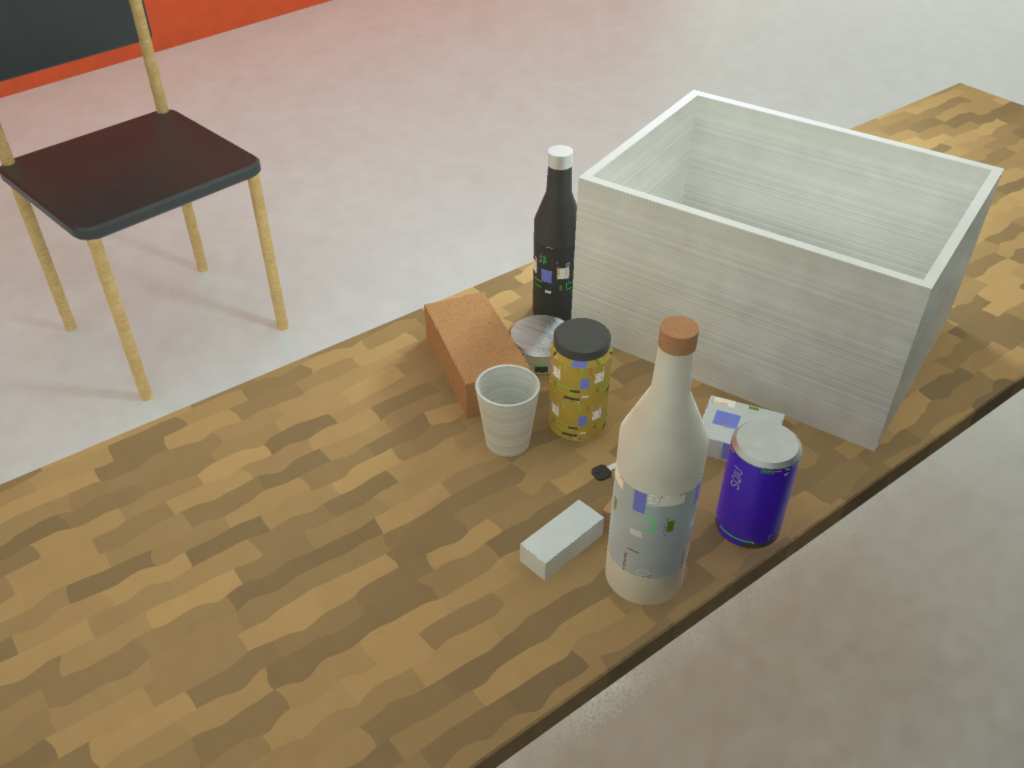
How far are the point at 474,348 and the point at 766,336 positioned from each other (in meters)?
0.34

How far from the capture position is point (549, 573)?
0.91 meters

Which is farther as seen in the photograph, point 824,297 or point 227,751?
point 824,297

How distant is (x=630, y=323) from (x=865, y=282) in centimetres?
30.0

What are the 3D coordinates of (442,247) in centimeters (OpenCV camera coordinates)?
(-19.9, -39.0, 267.0)

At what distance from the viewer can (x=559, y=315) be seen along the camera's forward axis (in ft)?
4.01

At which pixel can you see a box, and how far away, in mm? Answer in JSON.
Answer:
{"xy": [469, 343], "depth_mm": 1112}

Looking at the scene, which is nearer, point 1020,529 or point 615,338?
point 615,338

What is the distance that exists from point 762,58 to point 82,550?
11.444 feet

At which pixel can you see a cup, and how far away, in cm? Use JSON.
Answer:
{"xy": [510, 419], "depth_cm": 99.4}

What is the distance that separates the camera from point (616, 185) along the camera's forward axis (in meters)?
1.06

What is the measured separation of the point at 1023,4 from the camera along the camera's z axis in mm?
4246

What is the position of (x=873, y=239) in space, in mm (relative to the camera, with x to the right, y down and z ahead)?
(473, -189, 1222)

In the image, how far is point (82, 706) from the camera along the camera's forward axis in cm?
80.7

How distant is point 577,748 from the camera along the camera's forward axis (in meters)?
1.51

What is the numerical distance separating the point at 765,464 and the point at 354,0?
4.00 m

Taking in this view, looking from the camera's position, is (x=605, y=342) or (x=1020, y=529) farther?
(x=1020, y=529)

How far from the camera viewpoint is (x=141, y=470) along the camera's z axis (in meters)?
1.02

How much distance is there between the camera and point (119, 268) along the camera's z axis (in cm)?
258.7
